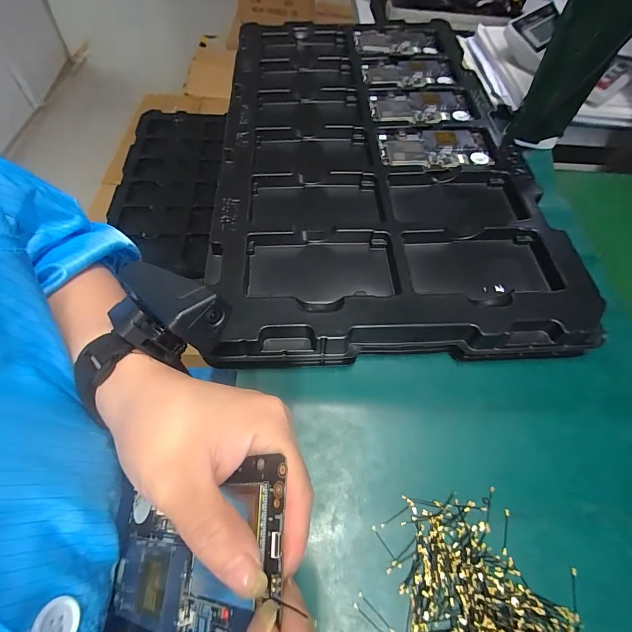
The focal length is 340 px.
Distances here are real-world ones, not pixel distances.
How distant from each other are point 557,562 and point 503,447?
72mm

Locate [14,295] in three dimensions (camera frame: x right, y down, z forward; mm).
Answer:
(-137, -9, 157)

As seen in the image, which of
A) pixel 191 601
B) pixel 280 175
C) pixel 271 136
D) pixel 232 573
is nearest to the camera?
pixel 232 573

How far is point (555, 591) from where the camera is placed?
0.215m

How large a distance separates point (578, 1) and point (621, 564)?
0.483m

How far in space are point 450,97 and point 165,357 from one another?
477 mm

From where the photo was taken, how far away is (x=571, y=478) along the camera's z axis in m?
0.249

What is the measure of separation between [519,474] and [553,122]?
39.2 cm

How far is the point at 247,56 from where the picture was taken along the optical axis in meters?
0.503

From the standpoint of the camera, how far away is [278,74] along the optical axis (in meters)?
0.499

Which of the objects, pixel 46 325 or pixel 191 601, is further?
pixel 46 325

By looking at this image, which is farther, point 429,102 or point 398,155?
point 429,102

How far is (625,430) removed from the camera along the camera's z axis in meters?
0.271

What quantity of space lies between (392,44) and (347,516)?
62.3 cm

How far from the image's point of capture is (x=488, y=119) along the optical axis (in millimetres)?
423

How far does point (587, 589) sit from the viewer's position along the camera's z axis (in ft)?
0.707

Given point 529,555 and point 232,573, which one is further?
point 529,555

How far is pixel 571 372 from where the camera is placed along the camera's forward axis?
0.958 ft

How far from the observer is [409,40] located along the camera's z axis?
0.522m

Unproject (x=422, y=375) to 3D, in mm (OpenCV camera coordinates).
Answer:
(88, 49, 286)

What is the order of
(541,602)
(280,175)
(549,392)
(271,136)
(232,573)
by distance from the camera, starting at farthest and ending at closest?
(271,136)
(280,175)
(549,392)
(541,602)
(232,573)

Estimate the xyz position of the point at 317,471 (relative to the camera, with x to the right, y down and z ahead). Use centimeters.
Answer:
(0.1, 11.0, 24.5)

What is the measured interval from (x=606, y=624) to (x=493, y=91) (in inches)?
23.09
